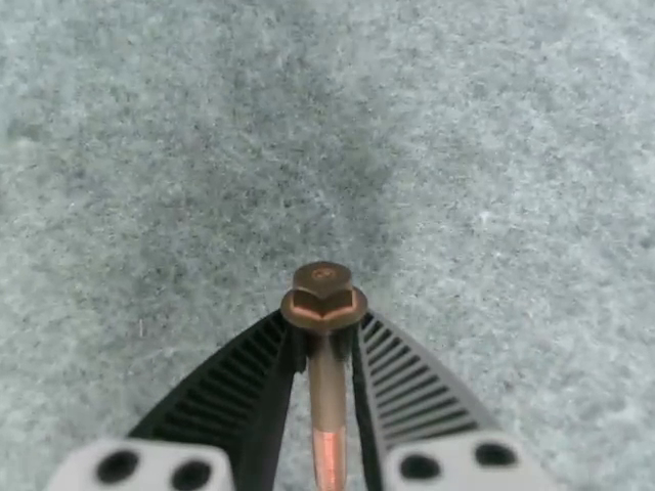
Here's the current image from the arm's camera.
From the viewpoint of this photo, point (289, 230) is 15 cm away.
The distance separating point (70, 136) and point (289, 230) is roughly 8 cm.
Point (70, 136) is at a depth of 16 cm.
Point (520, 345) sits 15 cm from the camera.
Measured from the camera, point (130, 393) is 14 cm away.
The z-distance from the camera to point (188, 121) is 16 cm.
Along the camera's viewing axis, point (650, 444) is 15 cm out.
